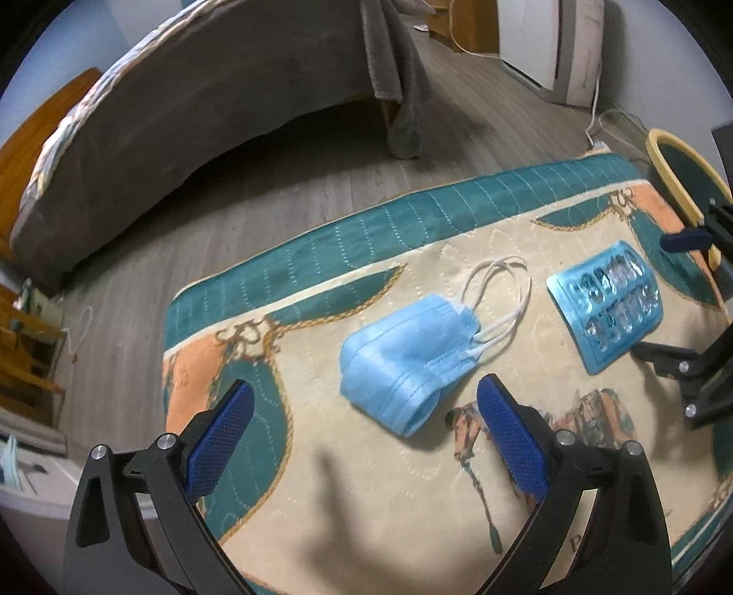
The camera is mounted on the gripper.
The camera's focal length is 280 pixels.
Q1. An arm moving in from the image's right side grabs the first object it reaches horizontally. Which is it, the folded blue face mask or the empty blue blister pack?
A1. the empty blue blister pack

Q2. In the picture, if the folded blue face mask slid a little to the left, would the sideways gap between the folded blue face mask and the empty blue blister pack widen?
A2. yes

